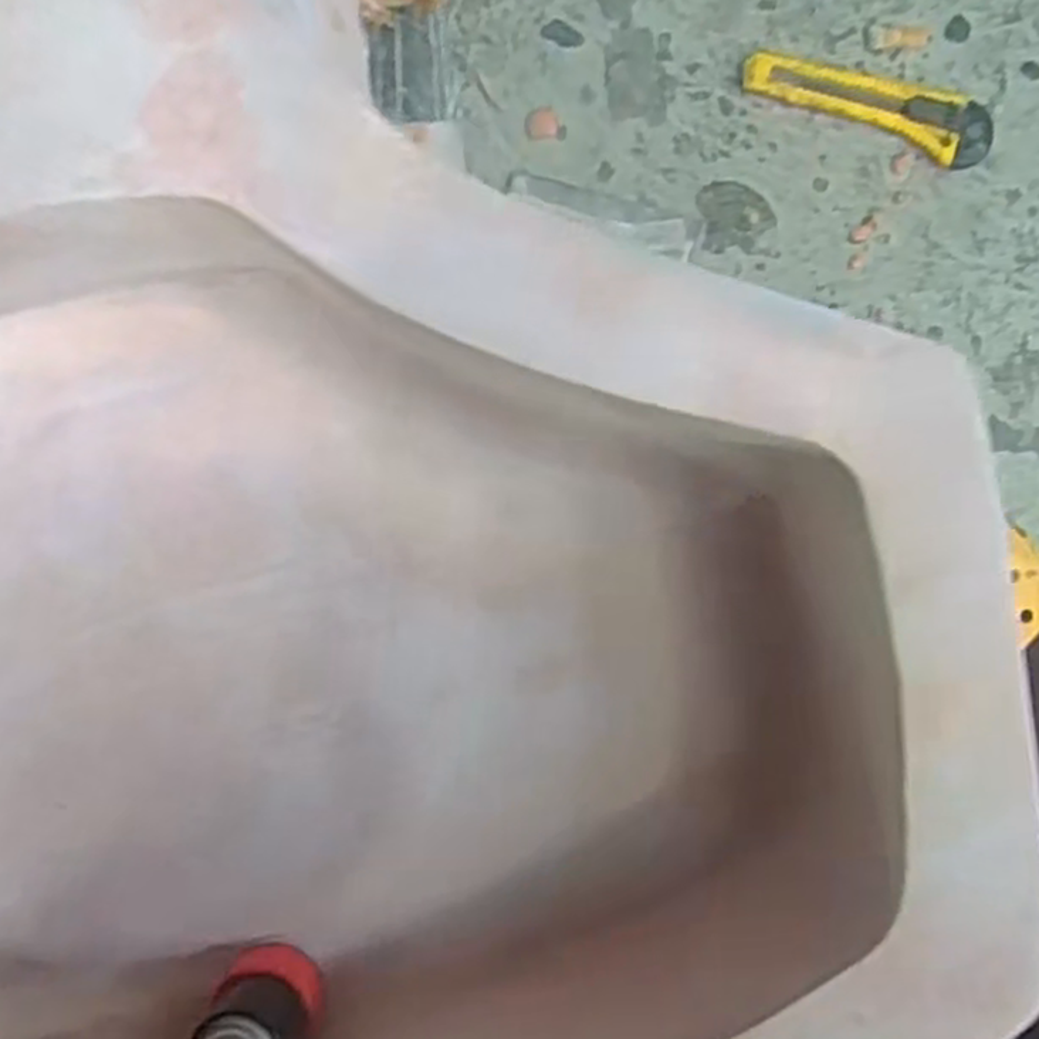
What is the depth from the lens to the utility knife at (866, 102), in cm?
58.1
